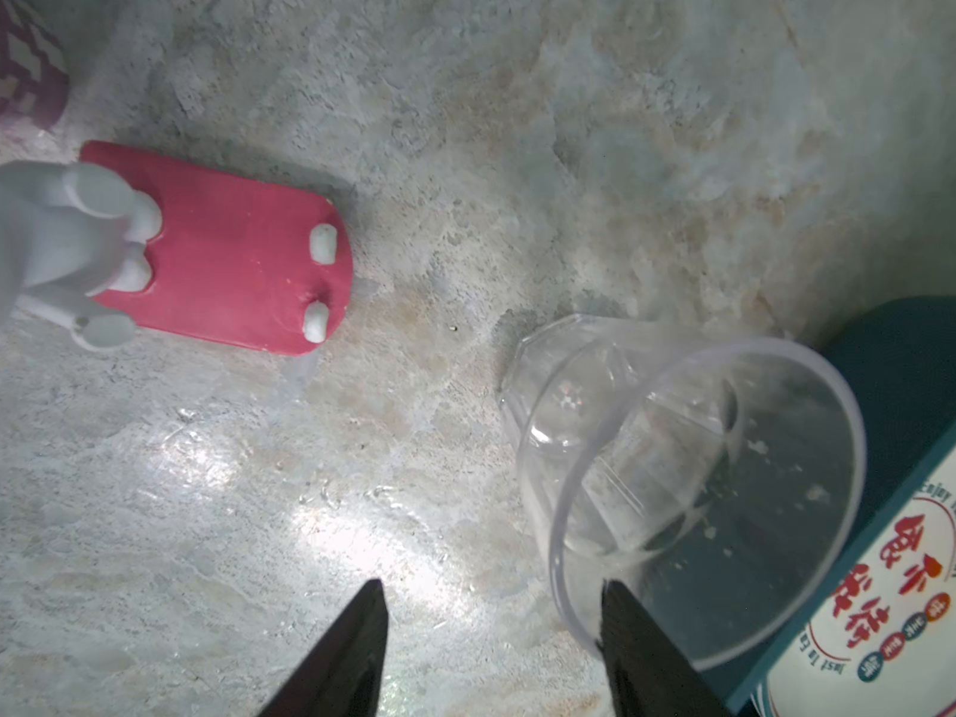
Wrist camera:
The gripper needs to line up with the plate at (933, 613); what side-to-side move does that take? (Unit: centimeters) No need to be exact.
25 to the right

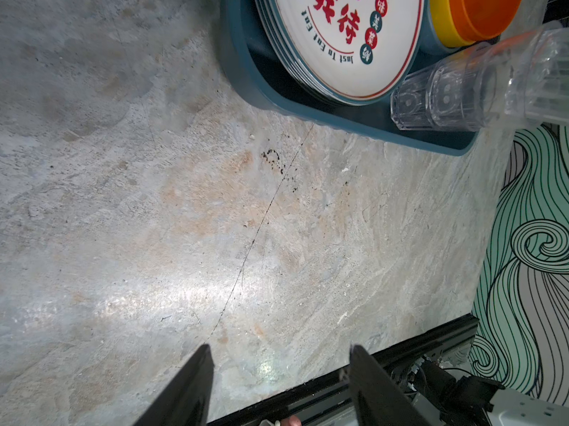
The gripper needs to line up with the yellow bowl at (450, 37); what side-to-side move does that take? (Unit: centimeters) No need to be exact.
20 to the right

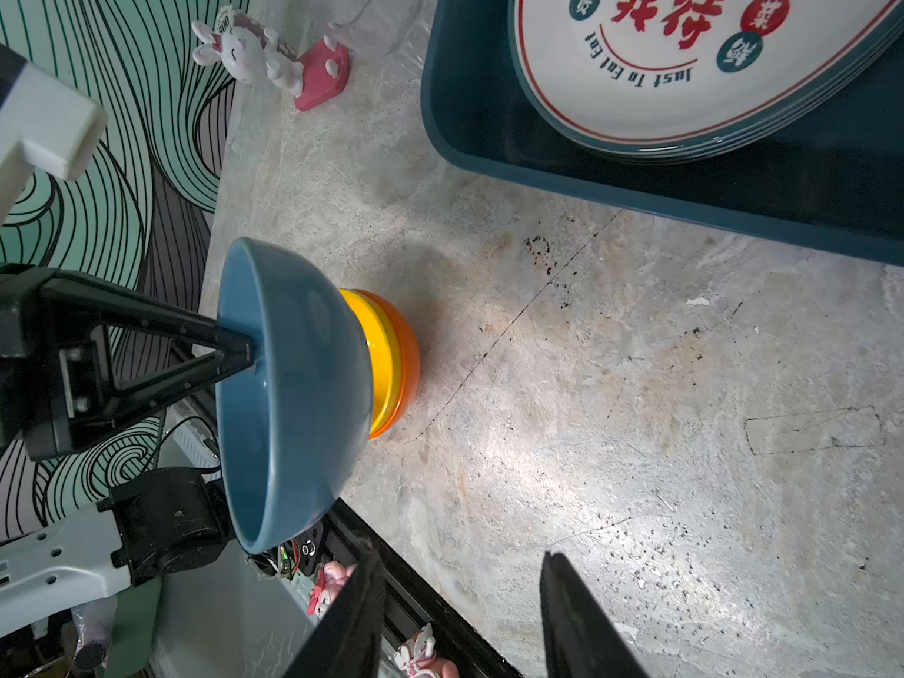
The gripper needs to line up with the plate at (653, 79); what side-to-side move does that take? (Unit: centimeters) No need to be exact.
11 to the right

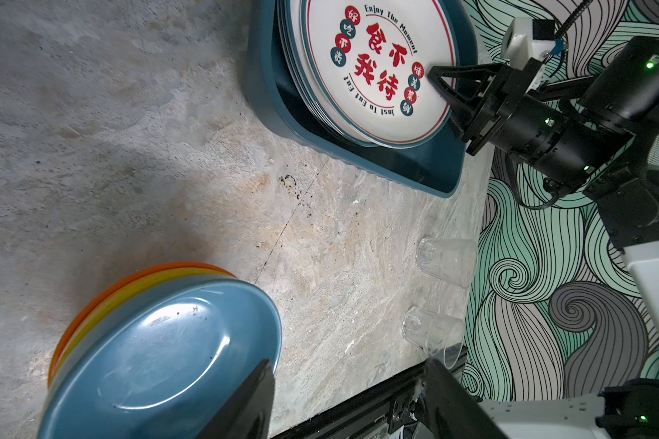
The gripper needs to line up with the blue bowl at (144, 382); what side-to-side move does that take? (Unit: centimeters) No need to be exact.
13 to the left

